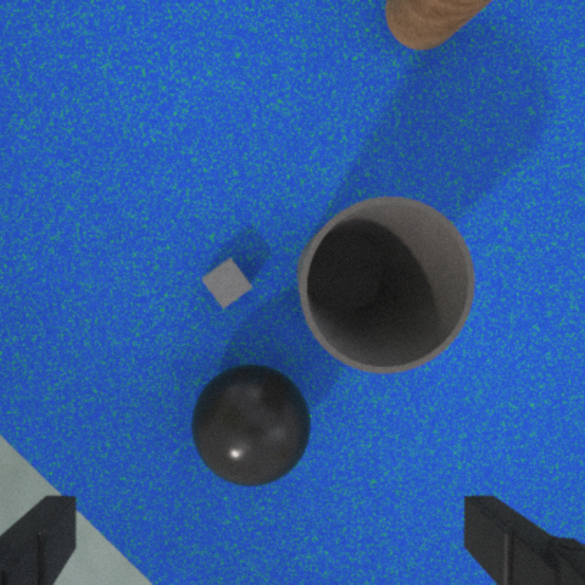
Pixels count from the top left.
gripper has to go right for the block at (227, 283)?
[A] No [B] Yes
A
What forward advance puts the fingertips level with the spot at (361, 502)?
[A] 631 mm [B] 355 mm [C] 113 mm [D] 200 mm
D
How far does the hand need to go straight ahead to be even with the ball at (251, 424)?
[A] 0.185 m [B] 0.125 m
B
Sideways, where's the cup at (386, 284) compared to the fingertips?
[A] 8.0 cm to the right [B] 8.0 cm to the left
A
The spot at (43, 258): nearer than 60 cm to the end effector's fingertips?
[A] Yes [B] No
A
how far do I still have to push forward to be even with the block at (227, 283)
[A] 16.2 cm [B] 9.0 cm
A
